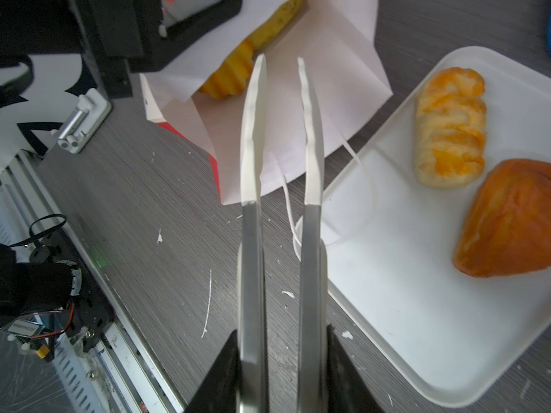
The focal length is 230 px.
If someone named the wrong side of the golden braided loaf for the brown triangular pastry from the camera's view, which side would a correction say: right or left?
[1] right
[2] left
1

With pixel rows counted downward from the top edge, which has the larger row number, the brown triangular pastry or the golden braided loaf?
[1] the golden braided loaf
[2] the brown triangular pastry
2

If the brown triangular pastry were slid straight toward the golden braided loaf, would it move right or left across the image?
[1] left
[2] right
1

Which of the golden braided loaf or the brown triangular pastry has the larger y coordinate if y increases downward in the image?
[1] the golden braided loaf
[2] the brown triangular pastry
2

